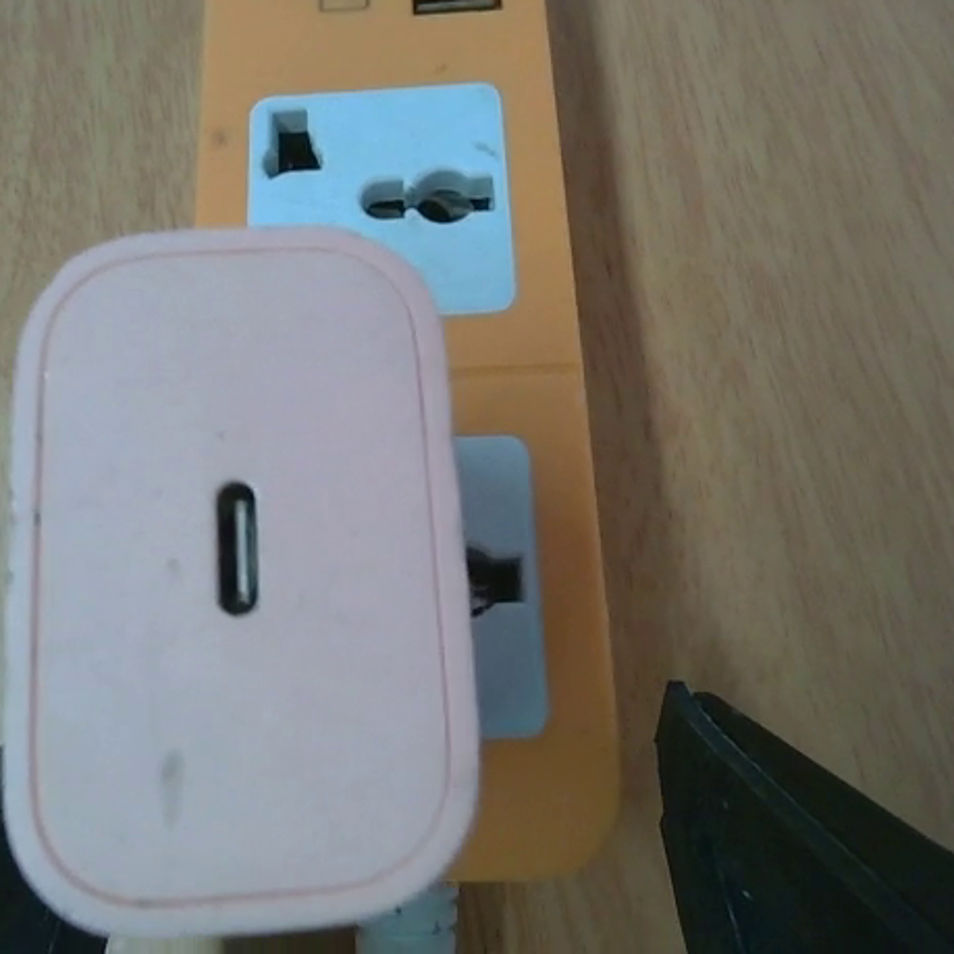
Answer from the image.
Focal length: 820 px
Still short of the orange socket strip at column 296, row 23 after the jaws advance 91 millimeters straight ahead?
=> No.
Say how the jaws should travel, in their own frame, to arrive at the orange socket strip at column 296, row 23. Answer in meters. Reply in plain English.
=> The hand-frame displacement from the fingertips to the orange socket strip at column 296, row 23 is 0.014 meters to the left, 0.076 meters up and 0.057 meters forward.
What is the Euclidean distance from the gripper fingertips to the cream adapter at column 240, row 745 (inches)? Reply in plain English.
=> The cream adapter at column 240, row 745 is located 2.0 inches from the end effector's fingertips.
